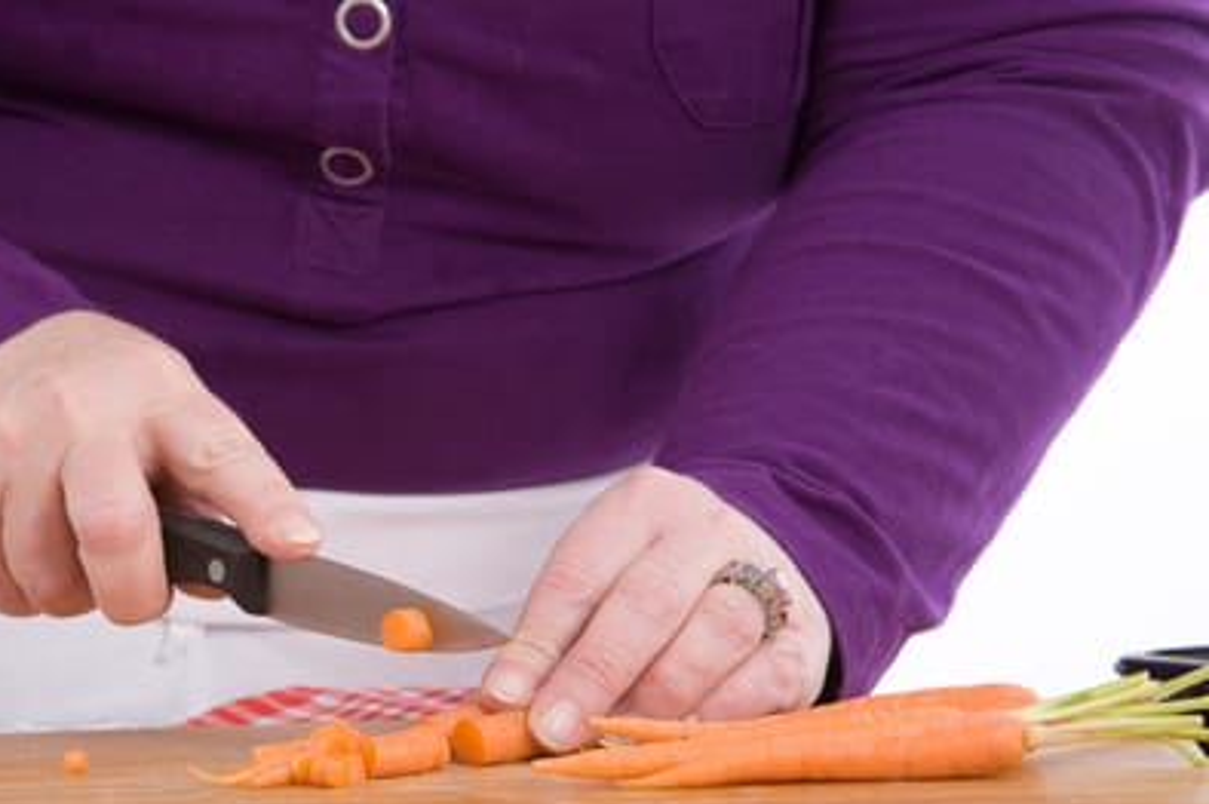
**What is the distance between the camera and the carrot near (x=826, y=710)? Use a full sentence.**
The distance from the camera to the carrot near (x=826, y=710) is 1.51 m.

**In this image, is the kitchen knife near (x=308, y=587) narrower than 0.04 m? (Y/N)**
Y.

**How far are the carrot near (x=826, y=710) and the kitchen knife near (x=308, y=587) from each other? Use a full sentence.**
The vector from the carrot near (x=826, y=710) to the kitchen knife near (x=308, y=587) has a length of 0.19 m.

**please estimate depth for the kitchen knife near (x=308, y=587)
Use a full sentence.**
The kitchen knife near (x=308, y=587) lies at roughly 1.55 m from the camera.

